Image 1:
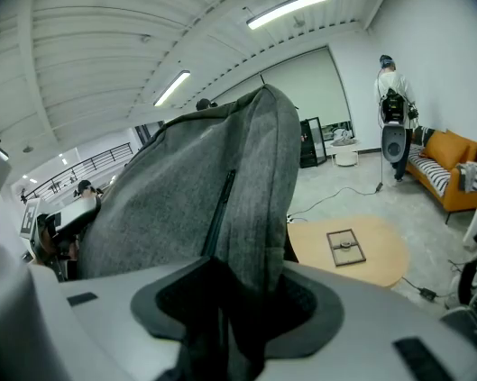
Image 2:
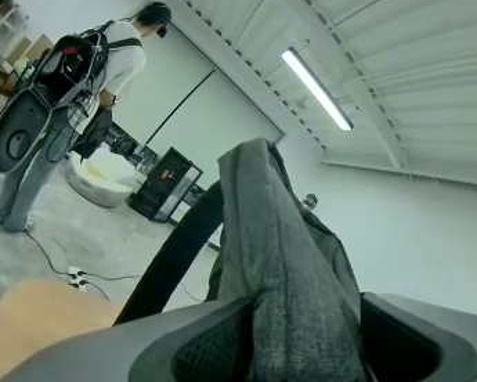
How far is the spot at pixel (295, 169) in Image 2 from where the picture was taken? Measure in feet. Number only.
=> 11.7
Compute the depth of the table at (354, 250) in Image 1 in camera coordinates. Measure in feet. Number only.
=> 1.5
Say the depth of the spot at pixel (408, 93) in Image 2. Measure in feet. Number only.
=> 4.4
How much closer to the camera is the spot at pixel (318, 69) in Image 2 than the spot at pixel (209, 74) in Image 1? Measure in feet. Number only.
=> 1.5
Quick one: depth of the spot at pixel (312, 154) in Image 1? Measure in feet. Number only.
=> 8.3
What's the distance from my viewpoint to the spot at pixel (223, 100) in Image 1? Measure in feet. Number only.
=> 10.7
